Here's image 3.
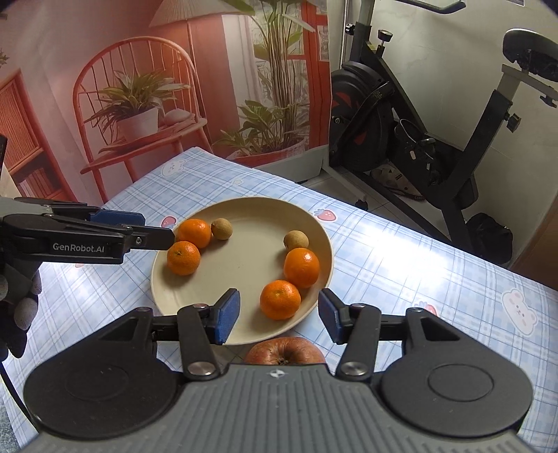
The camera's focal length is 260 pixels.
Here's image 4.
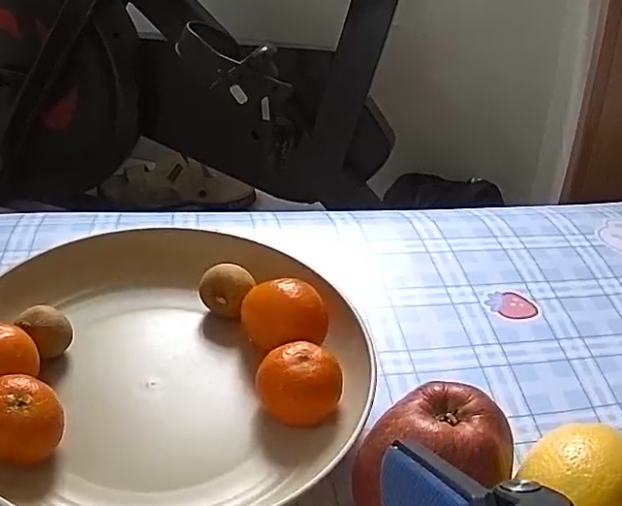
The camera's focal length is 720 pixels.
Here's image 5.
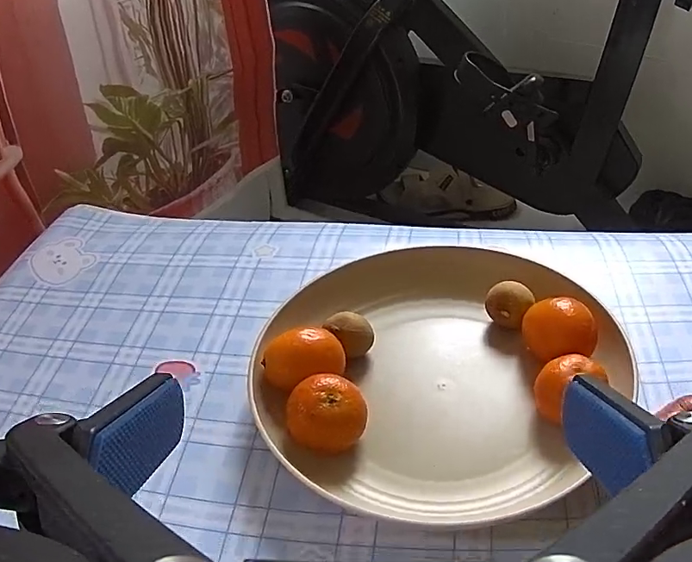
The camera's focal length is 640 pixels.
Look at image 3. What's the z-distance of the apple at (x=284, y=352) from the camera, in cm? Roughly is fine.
17

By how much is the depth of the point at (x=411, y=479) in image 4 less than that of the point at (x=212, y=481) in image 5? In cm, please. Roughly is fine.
18

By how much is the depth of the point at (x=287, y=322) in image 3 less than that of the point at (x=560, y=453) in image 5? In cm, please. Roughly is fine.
7

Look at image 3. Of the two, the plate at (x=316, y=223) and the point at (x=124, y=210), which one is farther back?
point at (x=124, y=210)

